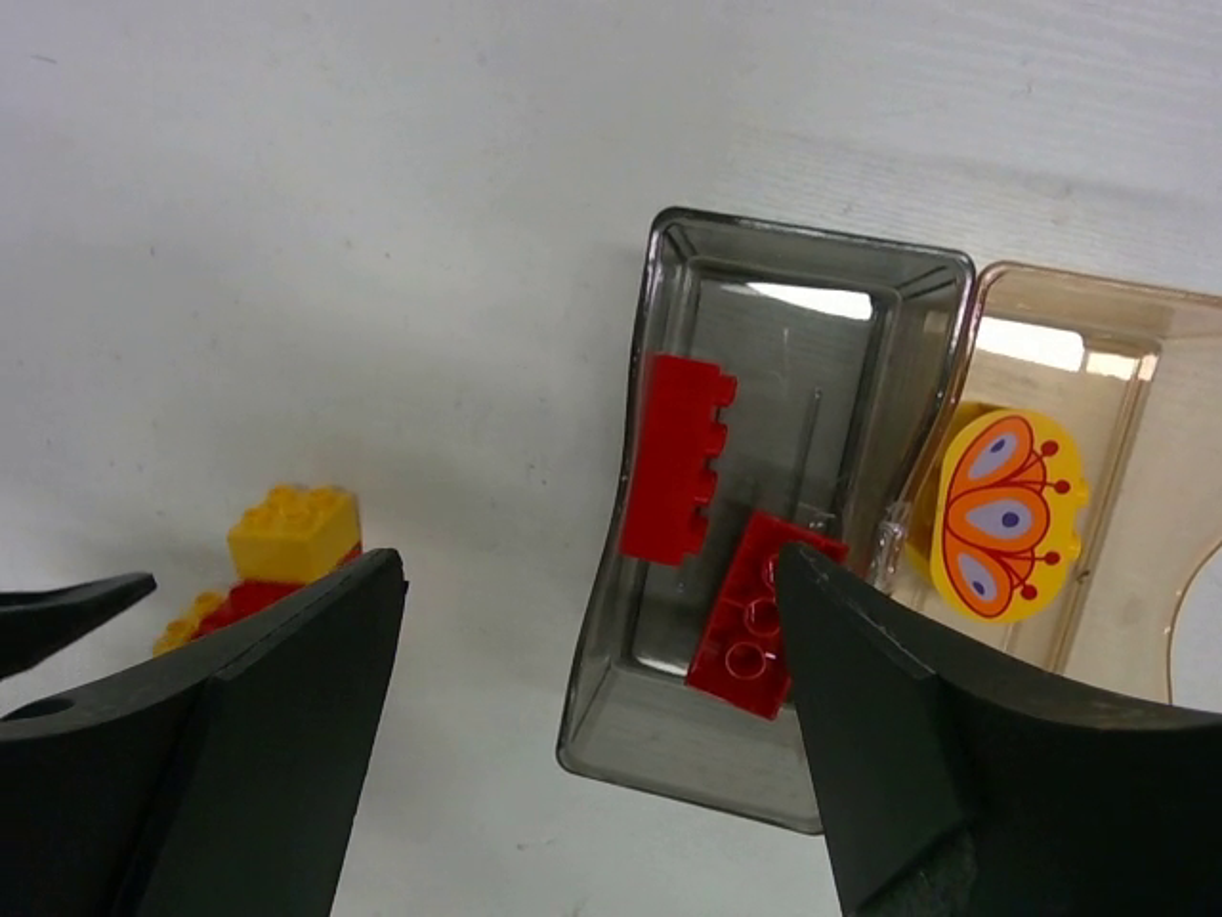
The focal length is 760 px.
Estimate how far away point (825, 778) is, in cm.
11.6
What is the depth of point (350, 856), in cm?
31.4
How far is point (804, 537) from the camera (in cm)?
23.4
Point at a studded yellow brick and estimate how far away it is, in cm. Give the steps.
Position in the image: (291, 539)
Edge pixels: (230, 532), (359, 537)
Span in the image = √((359 - 230)² + (537 - 532)²) = 129 px
Real span ≈ 4.4 cm
Distance = focal length × real span / span in the image = 760 × 4.4 / 129 = 25.9 cm
